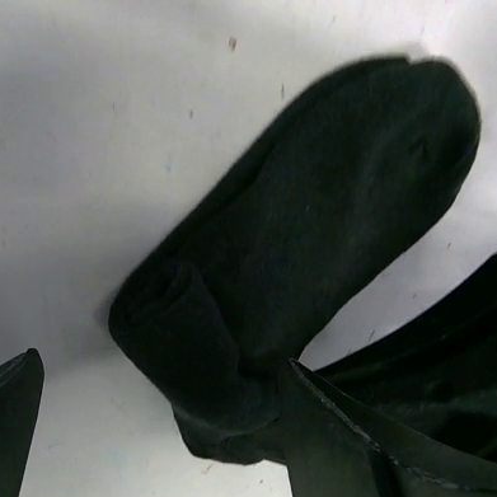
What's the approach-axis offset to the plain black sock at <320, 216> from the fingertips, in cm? 6.4 cm.
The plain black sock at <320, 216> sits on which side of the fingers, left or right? Right.
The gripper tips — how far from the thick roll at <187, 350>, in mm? 18 mm.
